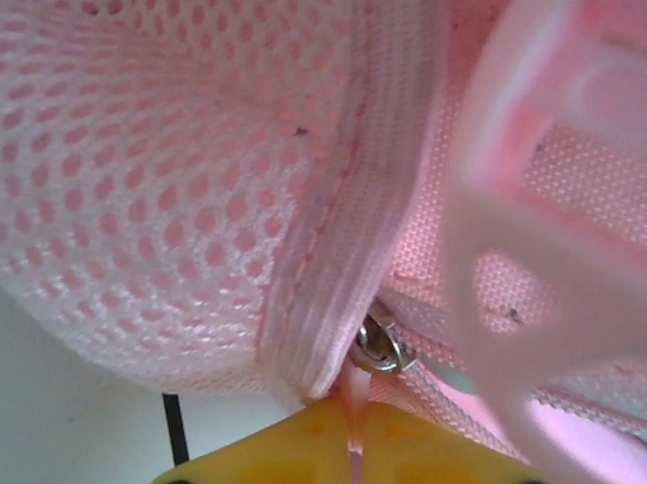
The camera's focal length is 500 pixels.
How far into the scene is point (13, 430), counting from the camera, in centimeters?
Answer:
10.8 centimeters
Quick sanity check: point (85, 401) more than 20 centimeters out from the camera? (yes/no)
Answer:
no
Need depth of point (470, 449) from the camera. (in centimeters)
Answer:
7.2 centimeters
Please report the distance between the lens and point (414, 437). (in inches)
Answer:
3.0 inches
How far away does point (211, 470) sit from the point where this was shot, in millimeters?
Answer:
68 millimeters
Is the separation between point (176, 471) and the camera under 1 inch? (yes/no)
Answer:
no
